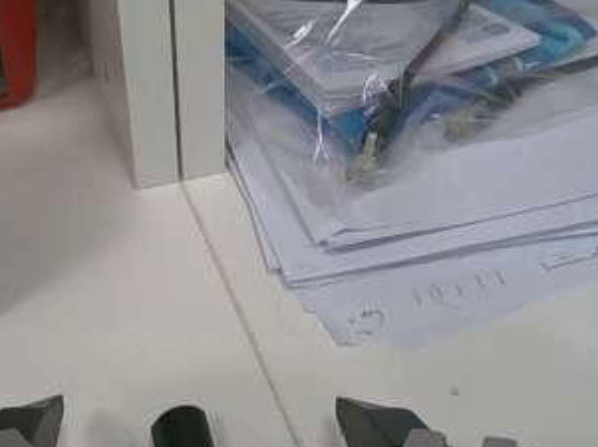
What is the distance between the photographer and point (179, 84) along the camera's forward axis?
0.289m

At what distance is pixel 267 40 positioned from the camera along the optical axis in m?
0.319

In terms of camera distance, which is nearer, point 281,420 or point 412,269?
point 281,420

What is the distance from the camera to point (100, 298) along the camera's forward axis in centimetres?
26.9

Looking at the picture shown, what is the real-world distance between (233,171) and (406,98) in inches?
2.89

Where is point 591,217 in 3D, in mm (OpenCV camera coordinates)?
(104, -2, 305)

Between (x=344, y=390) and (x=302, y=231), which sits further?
(x=302, y=231)

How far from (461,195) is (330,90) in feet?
0.208

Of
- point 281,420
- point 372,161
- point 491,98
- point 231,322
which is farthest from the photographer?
point 491,98

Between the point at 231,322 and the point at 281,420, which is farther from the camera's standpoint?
the point at 231,322

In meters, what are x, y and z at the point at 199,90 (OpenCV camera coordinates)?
(-0.038, -0.050, 0.293)

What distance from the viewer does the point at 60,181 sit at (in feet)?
1.033

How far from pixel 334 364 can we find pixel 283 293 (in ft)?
0.113

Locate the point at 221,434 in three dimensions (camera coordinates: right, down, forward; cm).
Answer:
(-2.4, 6.4, 23.4)

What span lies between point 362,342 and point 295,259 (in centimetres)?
3.9

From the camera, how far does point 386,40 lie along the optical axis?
32.7 centimetres

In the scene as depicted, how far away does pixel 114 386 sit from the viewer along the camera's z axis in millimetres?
243

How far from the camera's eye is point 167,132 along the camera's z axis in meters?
0.300

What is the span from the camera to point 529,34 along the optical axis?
36.1 centimetres

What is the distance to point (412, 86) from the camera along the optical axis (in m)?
0.321

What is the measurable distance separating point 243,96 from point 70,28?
13.7 cm

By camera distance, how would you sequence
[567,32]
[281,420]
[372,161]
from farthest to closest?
[567,32] → [372,161] → [281,420]

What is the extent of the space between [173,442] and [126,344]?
2.12 inches
